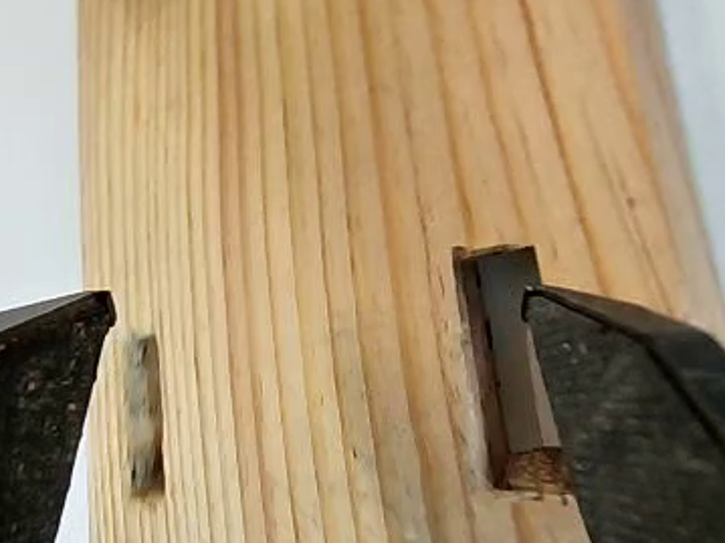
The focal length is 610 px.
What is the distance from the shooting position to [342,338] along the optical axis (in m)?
0.130

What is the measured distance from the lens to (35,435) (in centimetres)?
7.2

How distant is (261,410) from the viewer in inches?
5.46

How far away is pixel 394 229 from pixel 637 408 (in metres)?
0.065

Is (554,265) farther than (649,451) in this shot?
Yes

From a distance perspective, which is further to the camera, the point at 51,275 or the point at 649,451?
the point at 51,275

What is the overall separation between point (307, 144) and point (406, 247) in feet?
0.122

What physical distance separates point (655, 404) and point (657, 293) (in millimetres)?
40

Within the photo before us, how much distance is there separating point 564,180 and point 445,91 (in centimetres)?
3.1

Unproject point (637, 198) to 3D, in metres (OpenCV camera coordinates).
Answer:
(0.045, -0.012, 0.107)

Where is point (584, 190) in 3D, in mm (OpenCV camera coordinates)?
(38, -14, 110)

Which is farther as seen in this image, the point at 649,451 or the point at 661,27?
the point at 661,27

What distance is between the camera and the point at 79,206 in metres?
0.189

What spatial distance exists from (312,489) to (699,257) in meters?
0.084

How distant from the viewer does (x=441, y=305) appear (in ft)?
0.392

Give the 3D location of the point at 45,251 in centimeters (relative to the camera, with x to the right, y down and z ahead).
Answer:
(-10.5, -0.7, 19.3)

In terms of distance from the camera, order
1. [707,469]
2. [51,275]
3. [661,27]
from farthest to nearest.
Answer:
[51,275], [661,27], [707,469]

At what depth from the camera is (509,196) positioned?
0.115 m

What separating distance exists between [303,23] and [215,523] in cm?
12.2

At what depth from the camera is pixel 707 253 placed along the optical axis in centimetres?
10.7

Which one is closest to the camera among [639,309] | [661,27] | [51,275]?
[639,309]

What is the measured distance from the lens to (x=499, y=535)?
0.351 ft

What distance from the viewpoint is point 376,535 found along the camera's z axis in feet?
0.392
